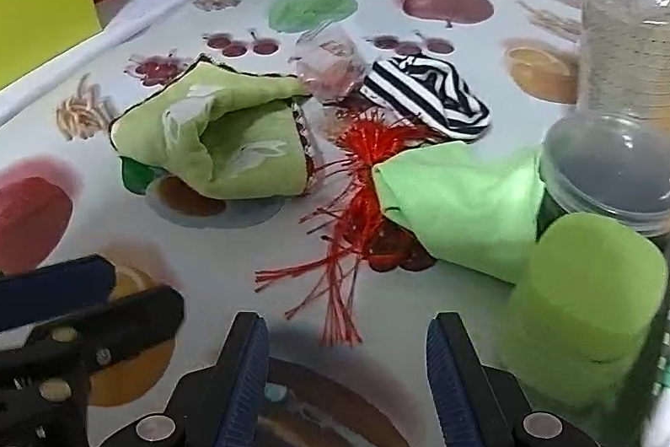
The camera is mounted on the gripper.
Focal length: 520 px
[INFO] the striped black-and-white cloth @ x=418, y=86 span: 3.0 inches
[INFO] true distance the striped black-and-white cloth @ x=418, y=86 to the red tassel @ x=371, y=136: 1.5 inches
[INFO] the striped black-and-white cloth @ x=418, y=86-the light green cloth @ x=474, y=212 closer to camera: the light green cloth
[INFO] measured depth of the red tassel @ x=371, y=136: 11.4 inches
